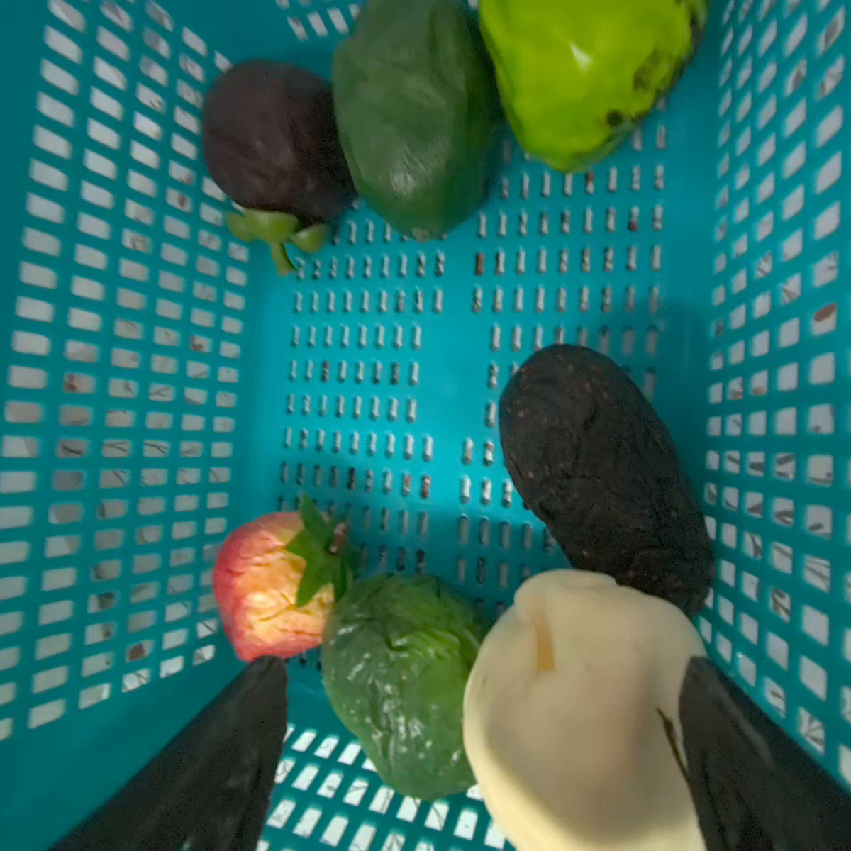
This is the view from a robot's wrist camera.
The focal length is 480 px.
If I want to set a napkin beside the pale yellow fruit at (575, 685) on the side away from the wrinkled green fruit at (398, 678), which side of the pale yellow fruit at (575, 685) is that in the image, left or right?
right
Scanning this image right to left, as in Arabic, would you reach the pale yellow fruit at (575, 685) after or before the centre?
before
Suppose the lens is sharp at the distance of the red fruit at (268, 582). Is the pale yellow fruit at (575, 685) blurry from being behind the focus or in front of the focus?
in front of the focus
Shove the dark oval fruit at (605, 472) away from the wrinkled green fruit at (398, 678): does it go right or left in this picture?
right
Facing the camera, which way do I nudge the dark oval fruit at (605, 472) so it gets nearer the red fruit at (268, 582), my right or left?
right
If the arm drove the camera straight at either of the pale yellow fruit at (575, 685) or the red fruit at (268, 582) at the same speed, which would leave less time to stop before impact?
the pale yellow fruit
